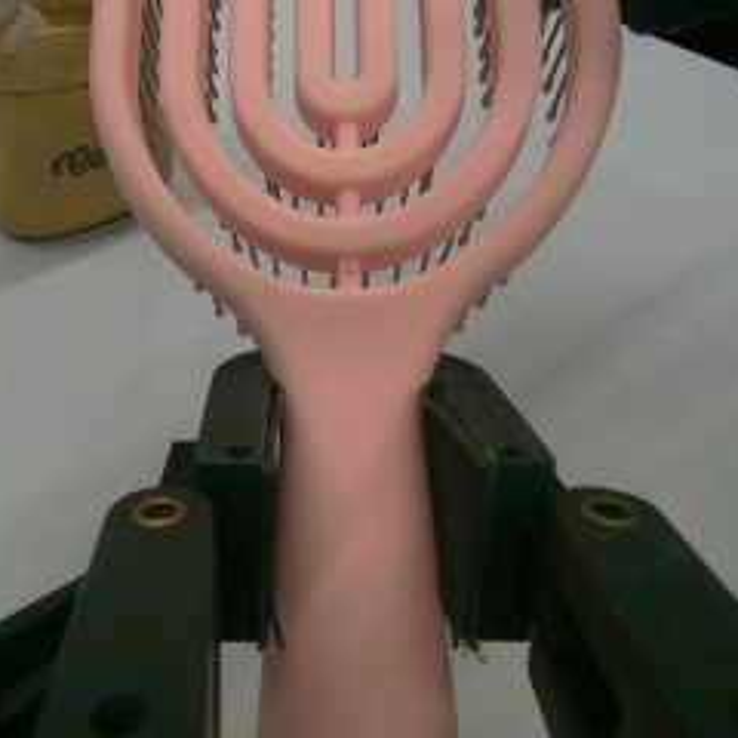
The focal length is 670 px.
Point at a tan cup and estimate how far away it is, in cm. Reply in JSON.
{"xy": [35, 176], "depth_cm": 23.8}
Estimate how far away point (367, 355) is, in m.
0.080
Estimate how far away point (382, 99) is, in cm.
8.3
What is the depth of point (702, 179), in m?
0.306
